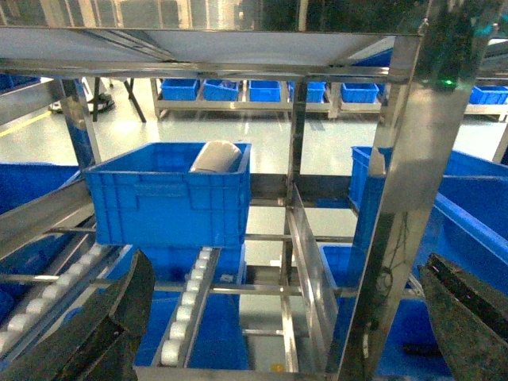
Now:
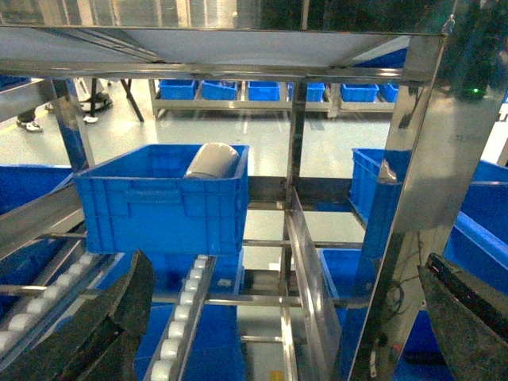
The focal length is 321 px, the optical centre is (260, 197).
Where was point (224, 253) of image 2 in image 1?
[227, 245]
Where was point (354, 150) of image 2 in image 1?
[353, 148]
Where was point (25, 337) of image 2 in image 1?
[42, 320]
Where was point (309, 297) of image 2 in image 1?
[309, 286]
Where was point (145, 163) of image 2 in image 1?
[151, 160]
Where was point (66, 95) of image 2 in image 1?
[74, 95]
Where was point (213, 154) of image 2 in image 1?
[216, 151]
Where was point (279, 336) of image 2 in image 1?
[280, 329]
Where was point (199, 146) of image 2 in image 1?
[203, 144]
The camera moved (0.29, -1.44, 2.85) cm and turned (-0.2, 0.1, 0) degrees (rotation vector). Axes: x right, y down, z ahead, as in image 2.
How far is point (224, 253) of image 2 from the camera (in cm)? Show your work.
Same point in image 1: (227, 245)
Lens distortion: small
With the camera's turn undone = (227, 245) rotated by (0.2, -0.1, 0) degrees = (226, 244)
Parallax in y = 244 - 253 = -9 px, too small to triangulate
Depth ≈ 64.8 cm
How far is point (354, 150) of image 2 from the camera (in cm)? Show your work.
Same point in image 1: (353, 148)
Lens distortion: small
With the camera's turn undone = (353, 148) rotated by (0.2, -0.1, 0) degrees = (352, 147)
Parallax in y = 147 - 150 = -3 px, too small to triangulate
Depth ≈ 96.1 cm
